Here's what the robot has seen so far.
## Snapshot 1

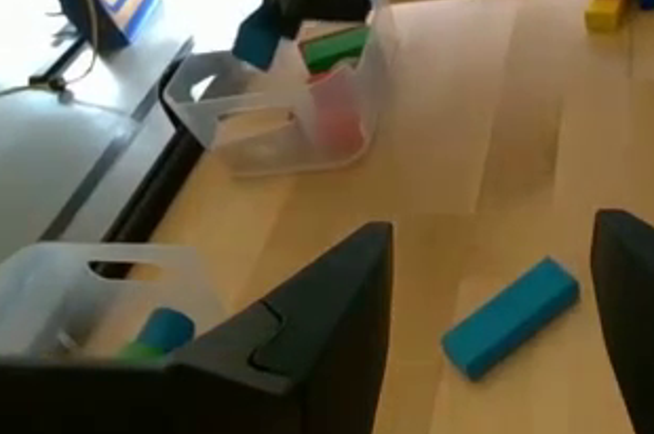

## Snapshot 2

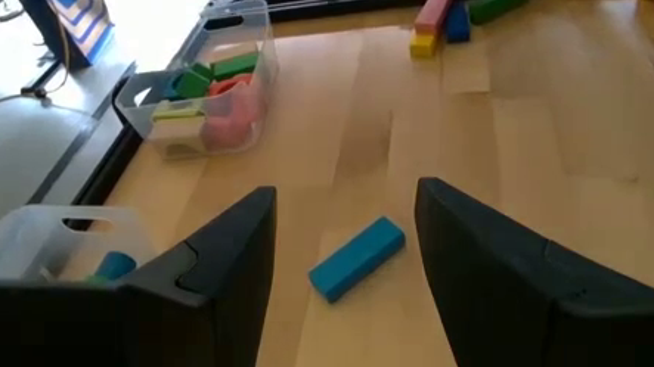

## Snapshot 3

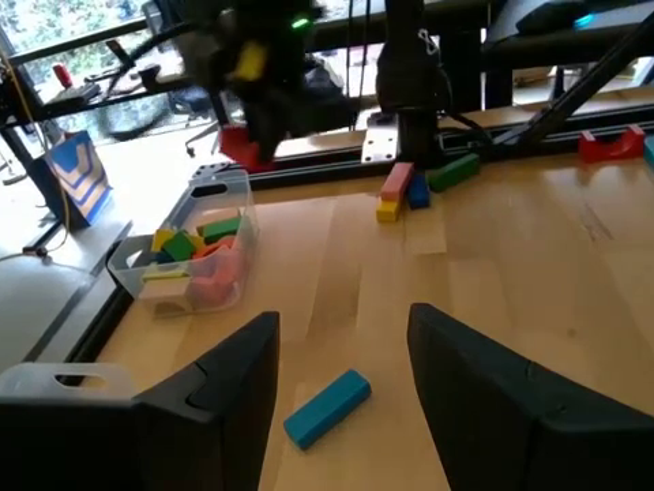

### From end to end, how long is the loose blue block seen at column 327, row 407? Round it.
around 8 centimetres

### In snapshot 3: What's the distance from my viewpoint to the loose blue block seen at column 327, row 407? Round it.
36 centimetres or so.

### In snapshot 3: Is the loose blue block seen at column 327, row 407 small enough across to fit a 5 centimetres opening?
Yes.

